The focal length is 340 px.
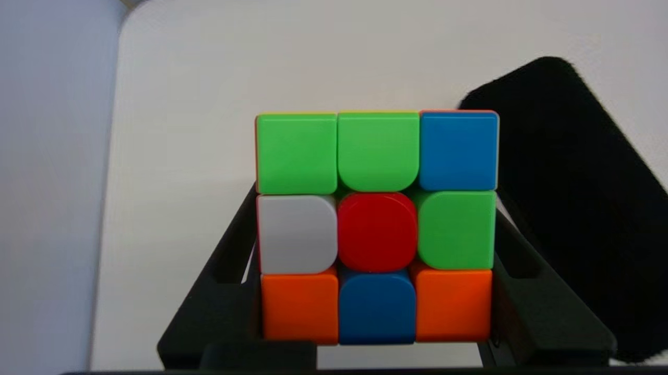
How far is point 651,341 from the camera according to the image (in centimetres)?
13.2

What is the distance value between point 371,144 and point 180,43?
206mm

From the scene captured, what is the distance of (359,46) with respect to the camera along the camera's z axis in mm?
206

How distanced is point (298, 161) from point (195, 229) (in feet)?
0.480

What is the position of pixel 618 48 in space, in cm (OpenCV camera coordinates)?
(15.5, -8.0, 18.4)

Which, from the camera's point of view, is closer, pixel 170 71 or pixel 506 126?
pixel 506 126

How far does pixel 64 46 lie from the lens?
189mm

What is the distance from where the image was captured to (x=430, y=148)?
7.9 centimetres

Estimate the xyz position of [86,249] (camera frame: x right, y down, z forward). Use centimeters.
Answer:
(-15.0, 3.4, 19.8)

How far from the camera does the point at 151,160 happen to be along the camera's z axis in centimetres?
21.2

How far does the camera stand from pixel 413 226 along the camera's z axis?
0.266 feet

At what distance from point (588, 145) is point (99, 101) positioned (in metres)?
0.273

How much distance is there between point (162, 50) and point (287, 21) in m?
0.088

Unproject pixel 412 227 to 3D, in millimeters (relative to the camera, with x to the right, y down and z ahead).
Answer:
(18, 9, 81)

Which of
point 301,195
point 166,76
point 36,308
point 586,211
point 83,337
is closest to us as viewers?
point 301,195

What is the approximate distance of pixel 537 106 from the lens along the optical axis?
0.152m

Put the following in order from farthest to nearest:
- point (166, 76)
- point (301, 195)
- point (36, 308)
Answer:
point (166, 76)
point (36, 308)
point (301, 195)

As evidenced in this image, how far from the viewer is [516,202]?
0.484 feet

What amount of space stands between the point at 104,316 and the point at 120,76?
156 millimetres

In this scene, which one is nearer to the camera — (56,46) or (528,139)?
(528,139)

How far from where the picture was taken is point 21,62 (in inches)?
6.52

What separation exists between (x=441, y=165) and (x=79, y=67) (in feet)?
0.740

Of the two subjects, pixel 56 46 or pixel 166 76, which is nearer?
pixel 56 46
